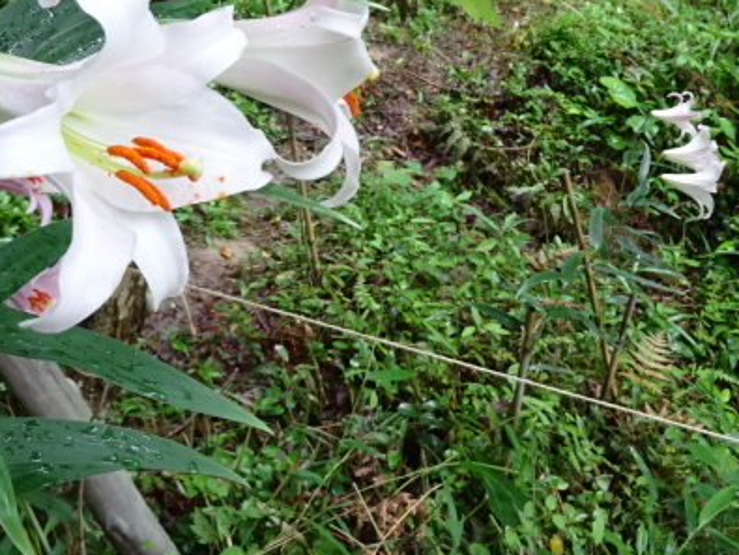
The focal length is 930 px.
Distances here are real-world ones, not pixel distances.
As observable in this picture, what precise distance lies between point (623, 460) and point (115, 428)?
1.20m

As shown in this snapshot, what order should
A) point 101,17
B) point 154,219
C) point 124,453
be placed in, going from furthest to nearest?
1. point 124,453
2. point 154,219
3. point 101,17

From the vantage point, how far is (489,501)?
60.1 inches

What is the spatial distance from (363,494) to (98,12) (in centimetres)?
122

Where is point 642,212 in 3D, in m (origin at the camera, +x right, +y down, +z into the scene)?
(0.74, -0.18, 2.47)

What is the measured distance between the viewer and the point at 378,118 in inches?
96.8

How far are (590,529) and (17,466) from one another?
3.52 ft

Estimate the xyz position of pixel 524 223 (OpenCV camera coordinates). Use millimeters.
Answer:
(385, -135, 2261)

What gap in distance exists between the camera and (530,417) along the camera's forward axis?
5.56ft

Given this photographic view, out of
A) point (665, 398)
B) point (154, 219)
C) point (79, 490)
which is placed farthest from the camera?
point (665, 398)

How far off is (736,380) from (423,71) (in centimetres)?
122

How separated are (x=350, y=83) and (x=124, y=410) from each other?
1.08 m

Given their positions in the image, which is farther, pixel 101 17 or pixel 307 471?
pixel 307 471

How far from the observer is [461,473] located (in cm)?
159

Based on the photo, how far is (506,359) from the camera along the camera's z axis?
1.82 m

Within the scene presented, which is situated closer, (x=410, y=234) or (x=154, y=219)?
(x=154, y=219)

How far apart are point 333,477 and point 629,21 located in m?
2.04

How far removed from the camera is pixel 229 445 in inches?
60.9

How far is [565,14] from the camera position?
9.55 feet

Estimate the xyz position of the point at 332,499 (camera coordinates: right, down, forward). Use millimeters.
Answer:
(-54, 339, 1492)

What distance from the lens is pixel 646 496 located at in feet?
5.54

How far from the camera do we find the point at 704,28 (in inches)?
114

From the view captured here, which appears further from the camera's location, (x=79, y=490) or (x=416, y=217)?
(x=416, y=217)
